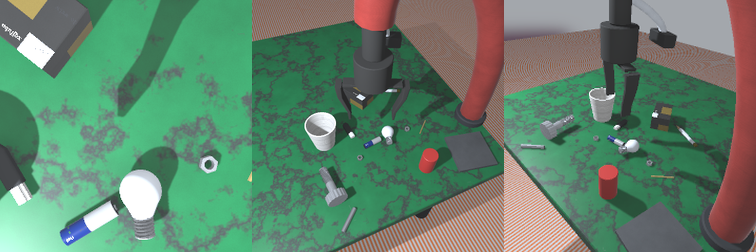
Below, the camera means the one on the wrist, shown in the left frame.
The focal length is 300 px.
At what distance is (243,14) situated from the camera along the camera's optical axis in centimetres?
26.2

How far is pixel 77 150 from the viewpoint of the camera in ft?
0.845

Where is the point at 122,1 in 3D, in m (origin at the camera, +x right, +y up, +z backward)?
(-0.003, 0.104, -0.260)

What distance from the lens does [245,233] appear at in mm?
261

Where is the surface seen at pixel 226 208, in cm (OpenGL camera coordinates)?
(8.6, -7.0, -26.0)

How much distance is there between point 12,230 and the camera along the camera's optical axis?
25.5 centimetres

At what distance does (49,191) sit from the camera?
0.842 ft

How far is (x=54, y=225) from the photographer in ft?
0.841

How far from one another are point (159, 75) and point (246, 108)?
7.8cm

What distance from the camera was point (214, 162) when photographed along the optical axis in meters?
0.254

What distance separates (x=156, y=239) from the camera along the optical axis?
259 mm

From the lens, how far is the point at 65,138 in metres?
0.257

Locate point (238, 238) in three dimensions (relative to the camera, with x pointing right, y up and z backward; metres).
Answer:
(0.096, -0.096, -0.260)
